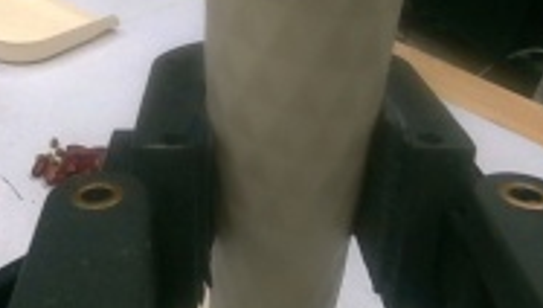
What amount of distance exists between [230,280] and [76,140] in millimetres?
299

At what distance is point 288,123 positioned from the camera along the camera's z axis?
0.255ft

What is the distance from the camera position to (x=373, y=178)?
0.088 m

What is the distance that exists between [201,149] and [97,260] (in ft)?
0.073

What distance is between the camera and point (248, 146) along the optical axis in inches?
3.23

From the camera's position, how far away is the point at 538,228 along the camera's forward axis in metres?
0.068

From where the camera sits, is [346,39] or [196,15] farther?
[196,15]

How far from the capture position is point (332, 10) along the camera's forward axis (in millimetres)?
68

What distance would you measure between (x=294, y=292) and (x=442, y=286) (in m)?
0.024

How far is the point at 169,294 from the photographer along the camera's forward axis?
8.4cm

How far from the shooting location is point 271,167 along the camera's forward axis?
0.083 metres

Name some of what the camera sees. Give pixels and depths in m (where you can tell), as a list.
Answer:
- crumbs (68, 161)
- brush handle (309, 21): 0.069 m

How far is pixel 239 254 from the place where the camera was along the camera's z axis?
9.5 cm

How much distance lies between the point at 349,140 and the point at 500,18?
1.909 meters

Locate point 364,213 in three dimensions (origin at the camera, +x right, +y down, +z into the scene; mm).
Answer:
(13, 8, 92)

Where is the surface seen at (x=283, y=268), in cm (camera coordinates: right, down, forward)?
(0.1, 1.6, 9.5)

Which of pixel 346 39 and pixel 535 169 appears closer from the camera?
pixel 346 39

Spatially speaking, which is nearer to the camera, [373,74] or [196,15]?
[373,74]
